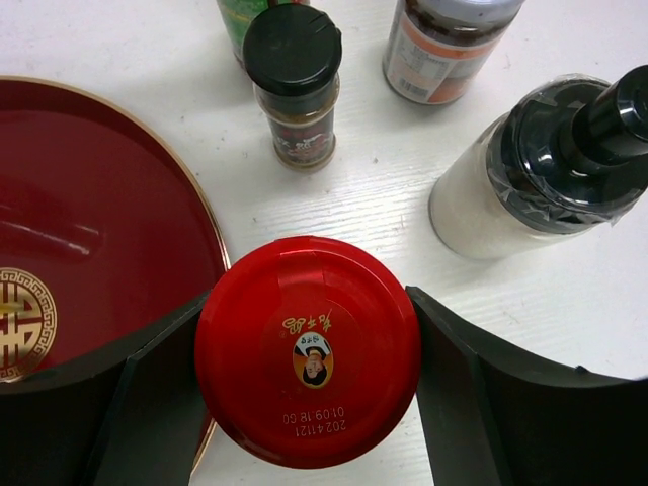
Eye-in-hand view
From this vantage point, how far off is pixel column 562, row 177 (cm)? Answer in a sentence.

In this image, the depth of pixel column 562, row 177 is roughly 14.3 centimetres.

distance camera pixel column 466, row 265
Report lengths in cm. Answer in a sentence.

The z-distance from the camera to pixel column 466, row 265 is 25.2 centimetres.

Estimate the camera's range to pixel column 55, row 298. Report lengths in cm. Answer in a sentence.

From where the picture was taken, pixel column 55, row 298 is about 24.5 centimetres away.

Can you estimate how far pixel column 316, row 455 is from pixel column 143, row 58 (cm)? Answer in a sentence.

Measured point to point, pixel column 143, row 58 and pixel column 316, row 455 are 27.8 centimetres apart.

